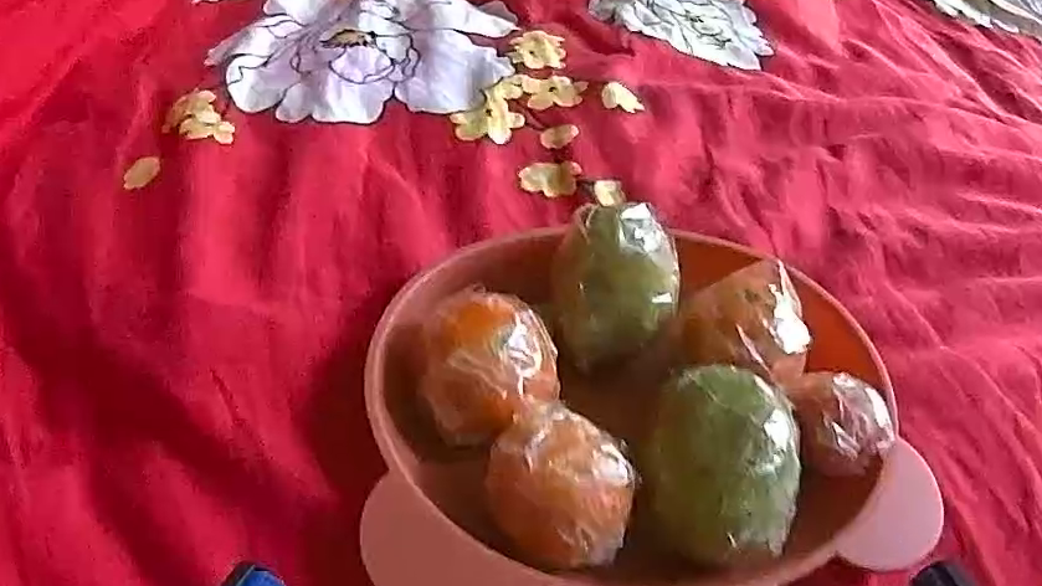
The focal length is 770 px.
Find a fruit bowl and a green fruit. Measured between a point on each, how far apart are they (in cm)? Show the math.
Fruit bowl: at (430, 538), depth ≈ 17.4 cm
Green fruit: at (719, 459), depth ≈ 18.6 cm
Offset across the image ≈ 7.1 cm
Depth offset = 18.6 - 17.4 = 1.2 cm
Straight-line distance = sqrt(offset across the image^2 + depth offset^2) = sqrt(7.1^2 + 1.2^2) = 7.2 cm
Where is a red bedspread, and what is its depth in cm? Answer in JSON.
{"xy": [9, 375], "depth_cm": 19.1}
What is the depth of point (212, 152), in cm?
25.3
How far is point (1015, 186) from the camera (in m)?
0.331
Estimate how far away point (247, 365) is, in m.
0.201
